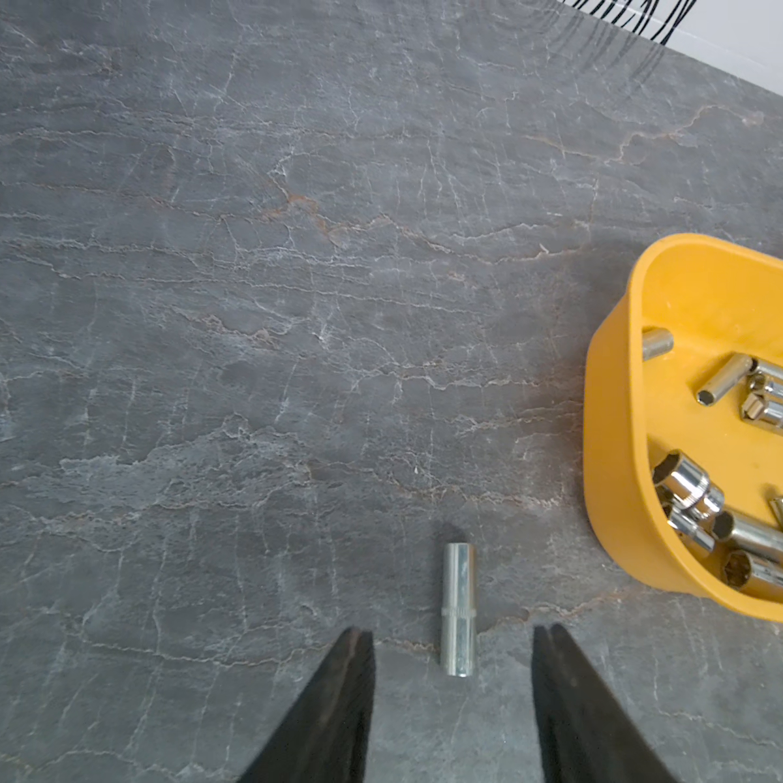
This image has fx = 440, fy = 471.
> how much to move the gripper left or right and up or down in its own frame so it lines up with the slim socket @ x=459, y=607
Go 0.3 cm right and 6.8 cm down.
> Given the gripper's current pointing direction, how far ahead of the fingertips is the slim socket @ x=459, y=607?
I'd say 6.3 cm.
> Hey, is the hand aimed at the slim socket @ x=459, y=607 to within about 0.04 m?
no
